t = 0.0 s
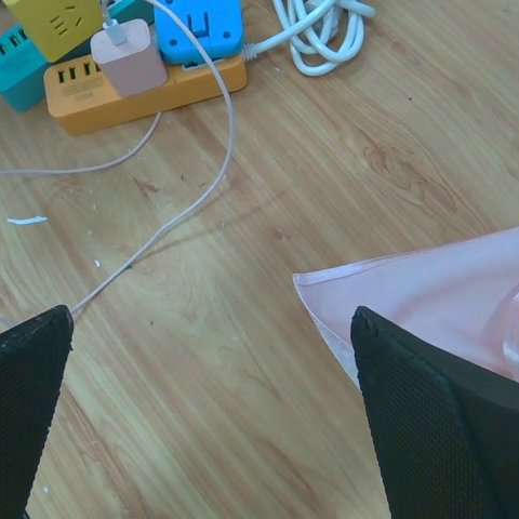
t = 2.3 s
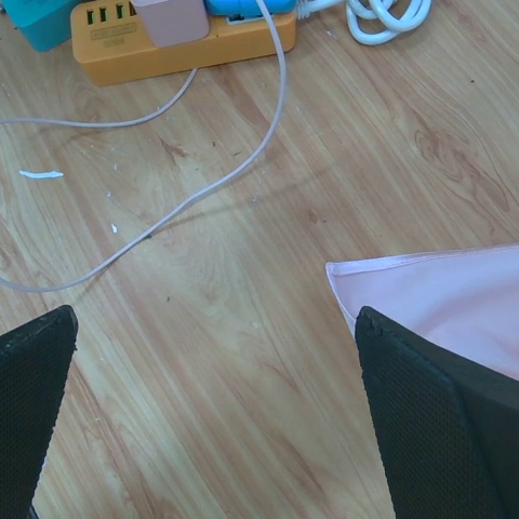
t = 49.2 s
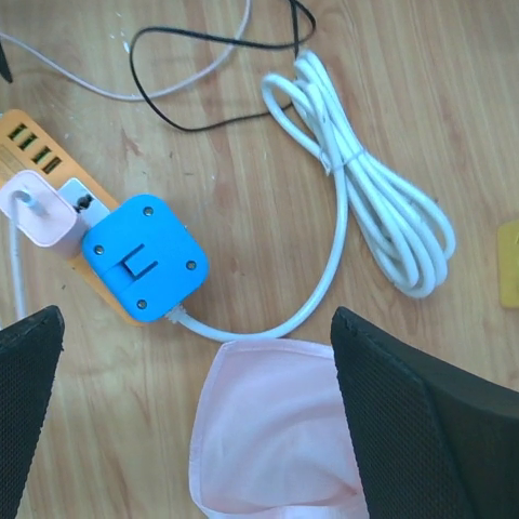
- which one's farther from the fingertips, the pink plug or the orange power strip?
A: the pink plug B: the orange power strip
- B: the orange power strip
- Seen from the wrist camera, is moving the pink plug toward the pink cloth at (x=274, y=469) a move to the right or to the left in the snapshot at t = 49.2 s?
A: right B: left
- A: right
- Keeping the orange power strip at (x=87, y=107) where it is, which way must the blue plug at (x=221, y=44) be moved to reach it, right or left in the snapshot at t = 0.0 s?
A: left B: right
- A: left
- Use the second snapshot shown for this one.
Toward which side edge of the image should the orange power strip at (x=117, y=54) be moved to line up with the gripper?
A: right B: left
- A: right
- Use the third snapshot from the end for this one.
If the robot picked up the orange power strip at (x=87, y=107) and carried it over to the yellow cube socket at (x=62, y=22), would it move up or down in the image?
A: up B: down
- A: up
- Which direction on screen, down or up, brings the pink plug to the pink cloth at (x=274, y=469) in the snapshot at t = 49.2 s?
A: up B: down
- B: down
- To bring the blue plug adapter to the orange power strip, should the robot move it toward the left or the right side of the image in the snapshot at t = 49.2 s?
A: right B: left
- B: left
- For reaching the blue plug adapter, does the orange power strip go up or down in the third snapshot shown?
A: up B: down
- B: down
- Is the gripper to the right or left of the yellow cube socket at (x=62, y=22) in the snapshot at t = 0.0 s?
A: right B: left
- A: right
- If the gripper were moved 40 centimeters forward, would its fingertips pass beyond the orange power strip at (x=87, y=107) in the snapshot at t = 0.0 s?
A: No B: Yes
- B: Yes
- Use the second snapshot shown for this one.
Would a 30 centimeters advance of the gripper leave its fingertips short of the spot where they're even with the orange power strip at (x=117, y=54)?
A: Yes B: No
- B: No
